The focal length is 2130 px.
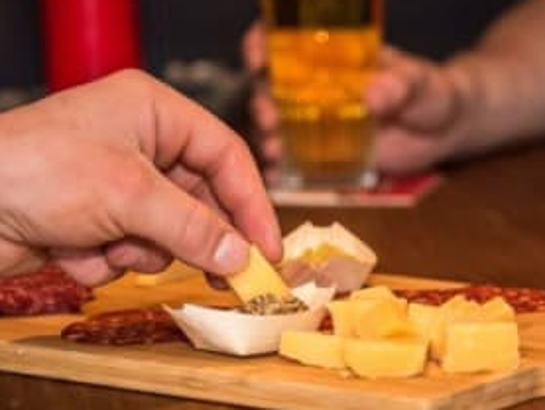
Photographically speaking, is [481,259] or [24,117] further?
[481,259]

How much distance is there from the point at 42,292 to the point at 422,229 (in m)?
0.58

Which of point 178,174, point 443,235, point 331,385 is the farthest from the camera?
point 443,235

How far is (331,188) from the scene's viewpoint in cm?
244

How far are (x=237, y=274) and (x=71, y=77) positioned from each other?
1249 millimetres

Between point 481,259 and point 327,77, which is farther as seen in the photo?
point 327,77

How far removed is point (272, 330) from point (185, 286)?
315mm

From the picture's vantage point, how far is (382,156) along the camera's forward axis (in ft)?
8.42

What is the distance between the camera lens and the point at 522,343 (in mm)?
1572

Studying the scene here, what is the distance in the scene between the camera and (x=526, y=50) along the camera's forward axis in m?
2.84

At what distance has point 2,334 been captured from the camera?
162 centimetres

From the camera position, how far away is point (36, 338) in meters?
1.61

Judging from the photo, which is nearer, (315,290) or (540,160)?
(315,290)

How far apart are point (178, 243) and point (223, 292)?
266 mm

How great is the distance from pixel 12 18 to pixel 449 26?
711 millimetres

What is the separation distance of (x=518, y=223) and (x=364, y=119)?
33 centimetres

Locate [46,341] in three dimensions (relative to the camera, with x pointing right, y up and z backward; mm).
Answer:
(-170, -102, -1595)

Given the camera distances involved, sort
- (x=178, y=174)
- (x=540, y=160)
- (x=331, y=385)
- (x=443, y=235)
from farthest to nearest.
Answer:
(x=540, y=160), (x=443, y=235), (x=178, y=174), (x=331, y=385)

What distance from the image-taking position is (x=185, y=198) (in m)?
1.56

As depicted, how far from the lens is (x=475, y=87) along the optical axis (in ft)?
8.80

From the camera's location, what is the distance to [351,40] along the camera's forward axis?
2.40 m

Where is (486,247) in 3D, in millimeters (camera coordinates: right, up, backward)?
(210, -41, -2077)

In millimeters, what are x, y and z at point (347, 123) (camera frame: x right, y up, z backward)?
(86, 94, -2460)
